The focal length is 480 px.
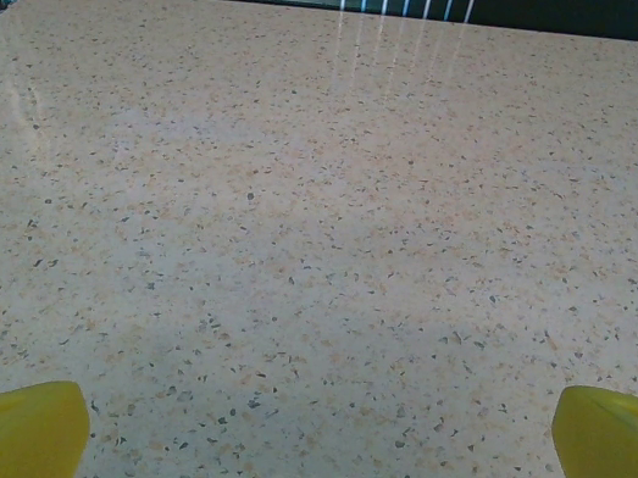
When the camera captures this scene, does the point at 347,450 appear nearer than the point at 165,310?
Yes

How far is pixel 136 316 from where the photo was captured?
191mm

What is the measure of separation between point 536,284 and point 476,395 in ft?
0.22

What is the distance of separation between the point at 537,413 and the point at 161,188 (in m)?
0.20

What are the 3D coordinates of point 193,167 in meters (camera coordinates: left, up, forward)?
(0.068, 0.039, 0.255)

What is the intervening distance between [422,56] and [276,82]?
0.397ft

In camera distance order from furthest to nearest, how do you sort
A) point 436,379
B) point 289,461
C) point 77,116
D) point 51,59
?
point 51,59 > point 77,116 > point 436,379 > point 289,461

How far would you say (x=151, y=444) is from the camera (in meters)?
0.16

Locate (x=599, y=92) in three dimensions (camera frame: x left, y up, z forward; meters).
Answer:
(-0.207, 0.109, 0.349)

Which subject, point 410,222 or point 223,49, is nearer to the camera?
point 410,222

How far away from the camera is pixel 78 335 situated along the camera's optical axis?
18.3 centimetres

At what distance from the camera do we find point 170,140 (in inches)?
10.62

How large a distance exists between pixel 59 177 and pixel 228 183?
0.287 feet

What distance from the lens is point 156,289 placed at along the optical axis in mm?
200

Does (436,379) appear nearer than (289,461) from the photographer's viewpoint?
No

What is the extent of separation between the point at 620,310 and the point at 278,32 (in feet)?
1.00

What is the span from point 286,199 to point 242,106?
0.292ft

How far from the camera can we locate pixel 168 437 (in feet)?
0.53

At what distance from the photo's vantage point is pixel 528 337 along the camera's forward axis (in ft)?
0.65

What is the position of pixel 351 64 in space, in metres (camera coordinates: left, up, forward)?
(-0.024, 0.129, 0.348)

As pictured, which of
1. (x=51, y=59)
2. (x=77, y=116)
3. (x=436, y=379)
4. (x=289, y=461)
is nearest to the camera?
(x=289, y=461)

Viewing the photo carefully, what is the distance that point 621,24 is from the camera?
0.41 m

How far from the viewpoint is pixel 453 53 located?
372 millimetres
